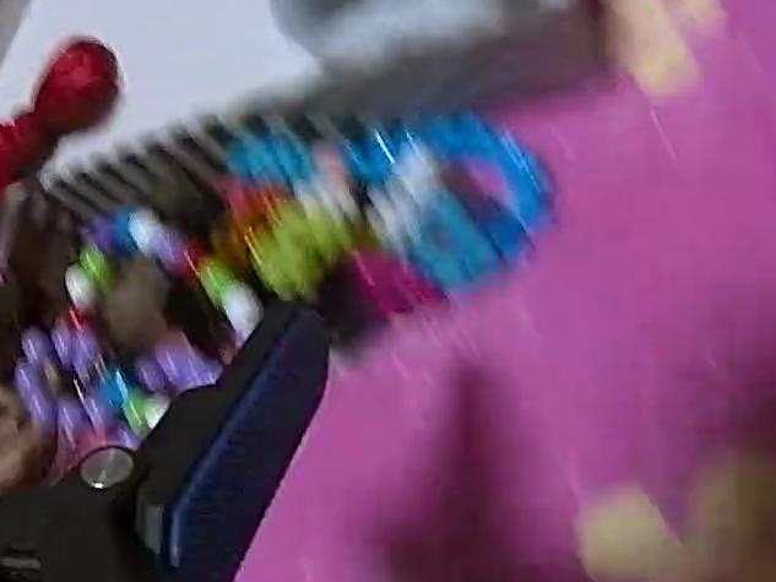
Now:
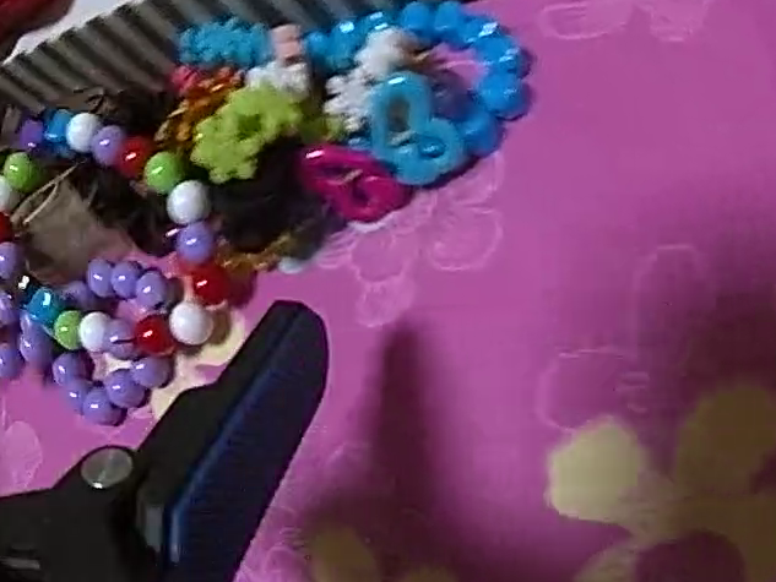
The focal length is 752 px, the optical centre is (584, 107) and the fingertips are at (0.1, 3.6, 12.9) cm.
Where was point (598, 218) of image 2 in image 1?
[617, 316]
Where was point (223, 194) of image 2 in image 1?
[276, 301]
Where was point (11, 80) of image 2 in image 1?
[67, 190]
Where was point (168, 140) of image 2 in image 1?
[220, 245]
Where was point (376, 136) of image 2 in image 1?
[414, 243]
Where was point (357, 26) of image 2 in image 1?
[389, 139]
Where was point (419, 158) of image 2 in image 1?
[453, 263]
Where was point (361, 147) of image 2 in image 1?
[400, 252]
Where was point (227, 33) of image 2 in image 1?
[269, 147]
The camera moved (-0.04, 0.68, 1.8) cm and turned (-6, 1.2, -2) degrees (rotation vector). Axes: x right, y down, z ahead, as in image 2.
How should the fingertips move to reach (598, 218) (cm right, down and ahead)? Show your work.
In image 1: (617, 316)
Lens distortion: too large to triangulate
Depth by eye ≈ 14.3 cm
Right of the camera = (x - centre x) * depth / focal length = (598 - 584) * 14.3 / 752 = 0.3 cm
Down from the camera = (y - centre y) * depth / focal length = (218 - 107) * 14.3 / 752 = 2.1 cm
Offset = (right, down, depth) - fingertips = (0.3, 2.1, 14.3) - (0.1, 3.6, 12.9) = (0.2, -1.5, 1.4) cm
If I closed now, would that point be between the fingertips? no
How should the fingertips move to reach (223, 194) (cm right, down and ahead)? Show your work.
In image 1: (276, 301)
Lens distortion: too large to triangulate
Depth by eye ≈ 13.7 cm
Right of the camera ≈ -7.2 cm
Down from the camera ≈ 1.7 cm
Offset = (right, down, depth) - fingertips = (-7.2, 1.7, 13.7) - (0.1, 3.6, 12.9) = (-7.3, -1.9, 0.8) cm
If I closed now, would that point be between the fingertips? no
